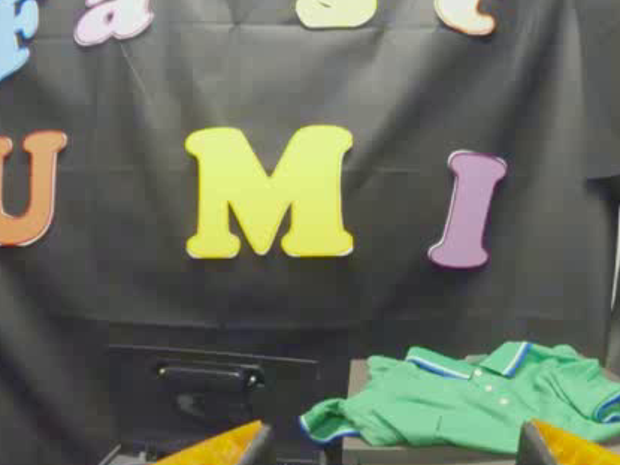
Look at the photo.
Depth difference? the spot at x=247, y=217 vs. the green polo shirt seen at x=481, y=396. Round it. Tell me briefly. That's about 53 centimetres.
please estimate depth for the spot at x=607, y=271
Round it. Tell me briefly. About 92 centimetres from the camera.
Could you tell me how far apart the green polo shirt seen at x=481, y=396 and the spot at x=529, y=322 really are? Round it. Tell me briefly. approx 58 centimetres
